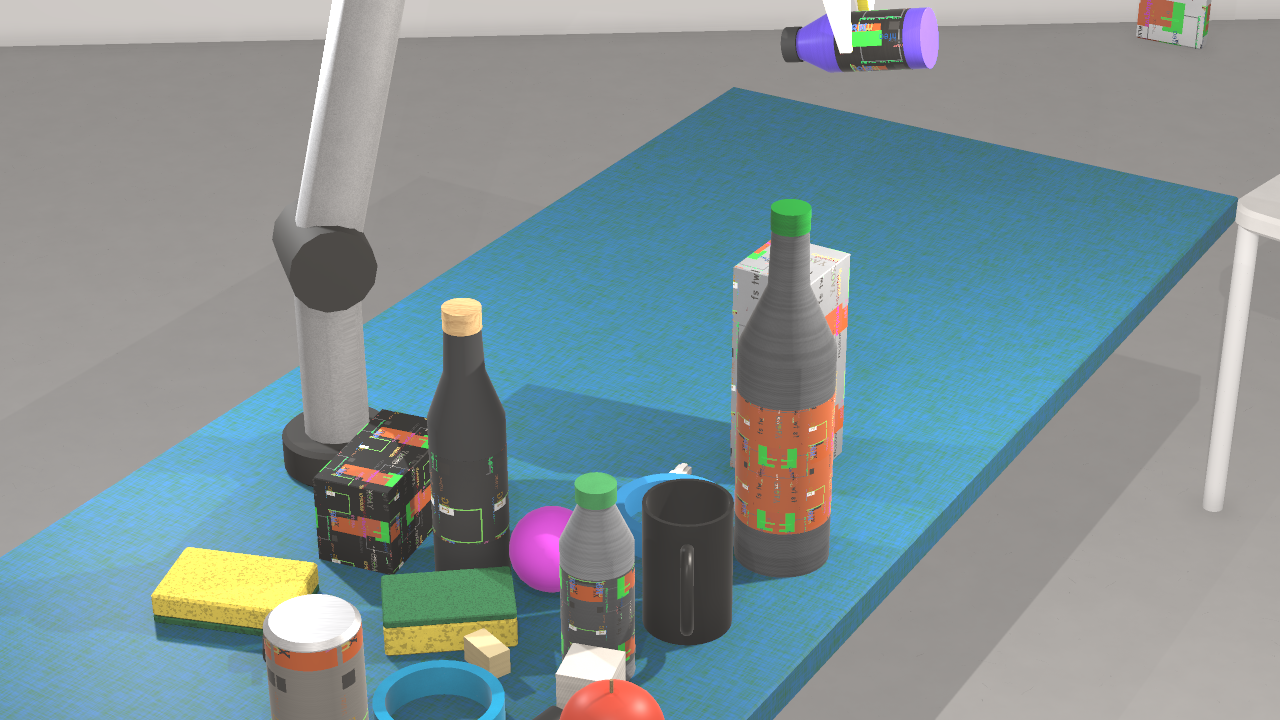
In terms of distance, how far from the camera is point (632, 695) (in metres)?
1.586

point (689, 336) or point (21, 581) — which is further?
point (689, 336)

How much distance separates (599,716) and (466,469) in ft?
0.896

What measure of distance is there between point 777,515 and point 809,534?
1.31 inches

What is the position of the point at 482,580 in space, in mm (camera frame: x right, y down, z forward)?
(-120, 167, 1774)

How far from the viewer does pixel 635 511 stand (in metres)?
1.915

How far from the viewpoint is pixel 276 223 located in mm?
1907

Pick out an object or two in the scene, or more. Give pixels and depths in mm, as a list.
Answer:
- bottle (467, 450): 1761 mm

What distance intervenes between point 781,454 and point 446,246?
7.544 ft

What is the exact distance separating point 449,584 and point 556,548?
0.085 m

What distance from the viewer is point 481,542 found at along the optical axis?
5.911 feet

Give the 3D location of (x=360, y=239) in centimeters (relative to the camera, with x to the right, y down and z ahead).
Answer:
(-22.2, -9.6, 185.7)

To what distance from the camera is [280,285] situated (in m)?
3.890

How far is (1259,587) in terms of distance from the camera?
308.5 cm

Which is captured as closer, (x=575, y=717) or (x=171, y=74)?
(x=575, y=717)

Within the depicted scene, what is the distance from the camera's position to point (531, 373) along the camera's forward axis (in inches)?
83.83

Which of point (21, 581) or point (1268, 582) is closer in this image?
point (21, 581)

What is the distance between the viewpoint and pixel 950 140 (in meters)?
2.605
